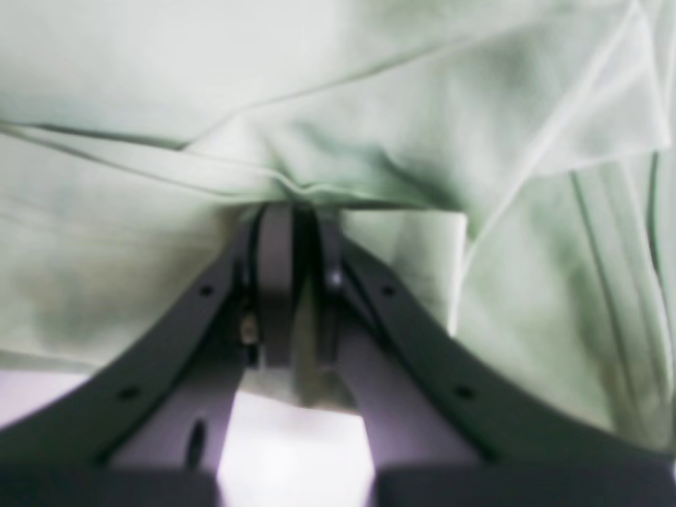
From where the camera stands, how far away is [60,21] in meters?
0.13

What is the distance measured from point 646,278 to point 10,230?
0.25 metres

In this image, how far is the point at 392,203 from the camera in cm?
15.2

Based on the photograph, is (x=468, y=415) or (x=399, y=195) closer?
(x=468, y=415)

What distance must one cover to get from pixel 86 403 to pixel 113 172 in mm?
105

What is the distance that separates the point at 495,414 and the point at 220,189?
117mm

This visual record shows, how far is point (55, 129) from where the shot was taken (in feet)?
0.46

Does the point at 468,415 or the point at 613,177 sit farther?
the point at 613,177

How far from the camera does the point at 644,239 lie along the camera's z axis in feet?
0.53

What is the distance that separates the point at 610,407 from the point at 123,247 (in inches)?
8.17

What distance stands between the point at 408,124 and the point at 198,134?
79 mm

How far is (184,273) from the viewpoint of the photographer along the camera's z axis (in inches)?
5.91

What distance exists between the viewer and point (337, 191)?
5.93 inches

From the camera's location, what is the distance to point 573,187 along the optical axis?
6.16 inches

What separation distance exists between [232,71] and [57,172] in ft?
0.26

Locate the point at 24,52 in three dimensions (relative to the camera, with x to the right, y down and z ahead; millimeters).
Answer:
(-117, -75, 132)

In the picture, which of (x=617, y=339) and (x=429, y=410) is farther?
(x=617, y=339)

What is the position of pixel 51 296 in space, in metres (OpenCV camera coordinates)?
(-0.115, 0.017, 0.144)

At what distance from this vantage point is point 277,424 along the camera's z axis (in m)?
0.14

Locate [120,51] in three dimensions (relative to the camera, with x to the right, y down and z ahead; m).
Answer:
(-0.081, -0.076, 0.136)

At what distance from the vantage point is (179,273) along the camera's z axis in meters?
0.15
